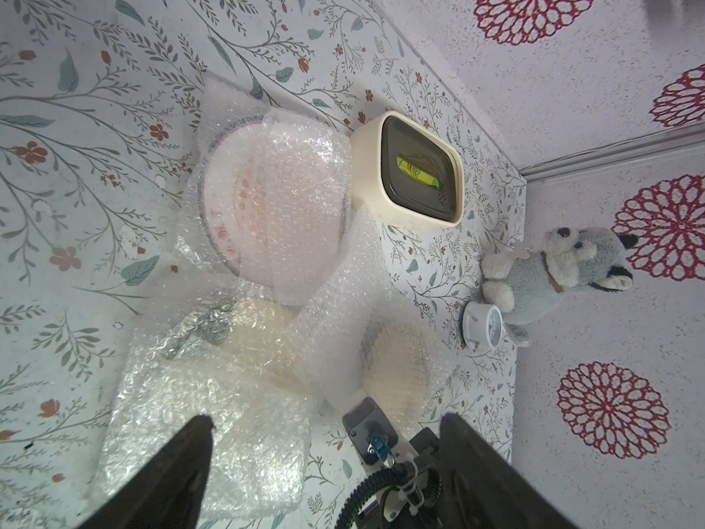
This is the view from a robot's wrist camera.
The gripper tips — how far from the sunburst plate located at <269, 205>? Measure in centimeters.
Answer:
The sunburst plate located at <269, 205> is 24.8 centimeters away.
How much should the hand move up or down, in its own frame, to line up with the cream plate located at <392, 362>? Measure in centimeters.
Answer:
The gripper's vertical error to the cream plate located at <392, 362>, expressed in its own frame, is 22.8 centimeters down.
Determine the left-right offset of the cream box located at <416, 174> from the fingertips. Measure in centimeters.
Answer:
It's 11.7 centimeters to the right.
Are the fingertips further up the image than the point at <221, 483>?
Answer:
Yes.
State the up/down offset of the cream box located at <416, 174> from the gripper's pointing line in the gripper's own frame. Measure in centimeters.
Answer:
0.4 centimeters up in the tool frame.
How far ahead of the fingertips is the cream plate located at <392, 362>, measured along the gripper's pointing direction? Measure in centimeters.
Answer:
That'd be 26.0 centimeters.
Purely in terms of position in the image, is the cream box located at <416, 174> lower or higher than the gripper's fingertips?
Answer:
The cream box located at <416, 174> is higher in the image.
